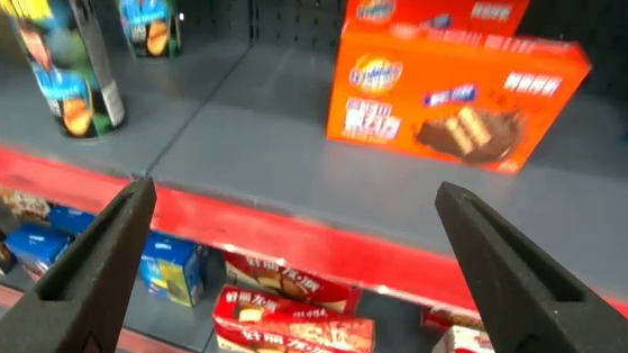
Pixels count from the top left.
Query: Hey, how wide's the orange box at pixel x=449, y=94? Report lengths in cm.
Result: 10.9 centimetres
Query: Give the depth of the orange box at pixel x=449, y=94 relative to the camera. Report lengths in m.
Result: 0.295 metres
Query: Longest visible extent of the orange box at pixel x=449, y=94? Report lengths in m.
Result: 0.175 metres
